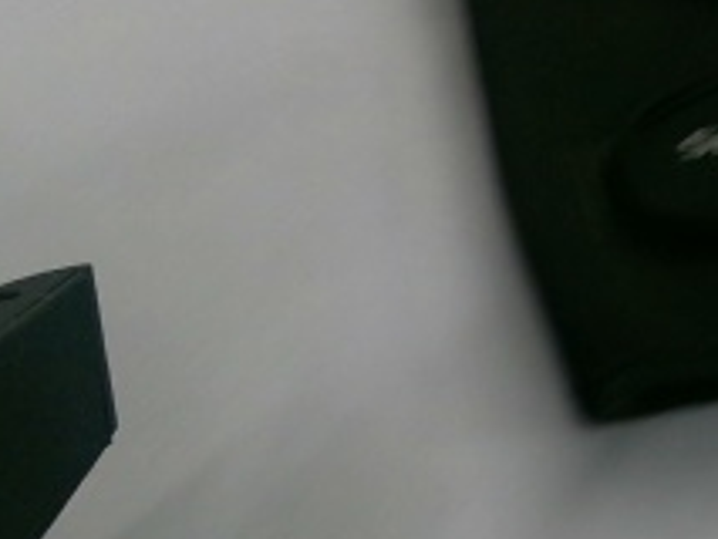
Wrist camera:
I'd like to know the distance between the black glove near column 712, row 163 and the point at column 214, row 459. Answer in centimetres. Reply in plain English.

About 12 cm, straight-line.

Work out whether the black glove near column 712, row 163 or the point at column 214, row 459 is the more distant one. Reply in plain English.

Looks like the black glove near column 712, row 163.

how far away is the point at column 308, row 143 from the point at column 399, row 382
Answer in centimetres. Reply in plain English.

Somewhere around 6 cm.

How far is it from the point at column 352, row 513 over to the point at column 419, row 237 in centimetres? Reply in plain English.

About 6 cm.

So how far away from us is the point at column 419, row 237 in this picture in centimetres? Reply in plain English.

It's about 16 cm away.

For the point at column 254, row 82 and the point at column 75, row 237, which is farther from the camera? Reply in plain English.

That would be the point at column 254, row 82.

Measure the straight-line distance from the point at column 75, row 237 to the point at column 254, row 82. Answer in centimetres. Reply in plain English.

6 cm

